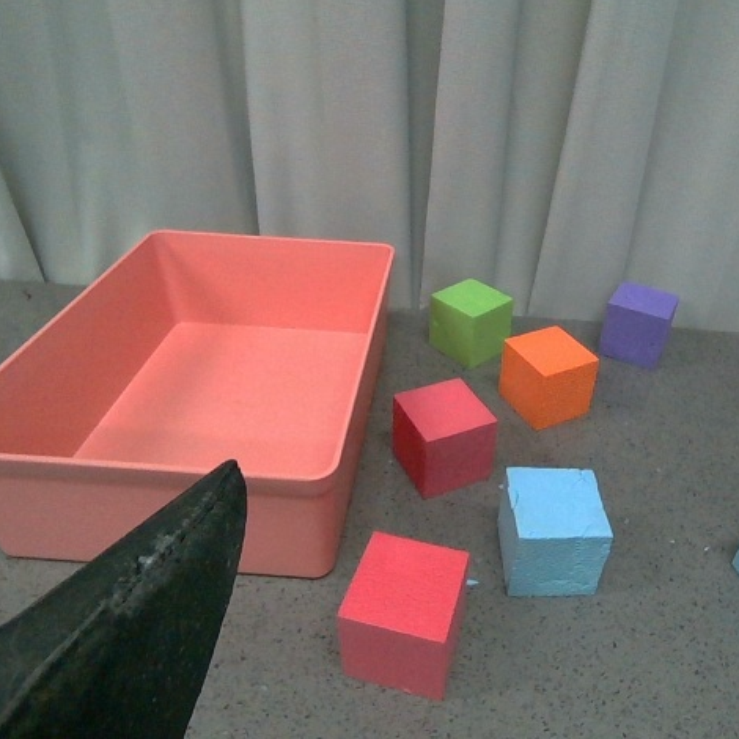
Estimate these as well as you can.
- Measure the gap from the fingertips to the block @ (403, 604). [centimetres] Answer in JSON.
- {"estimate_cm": 26.0}
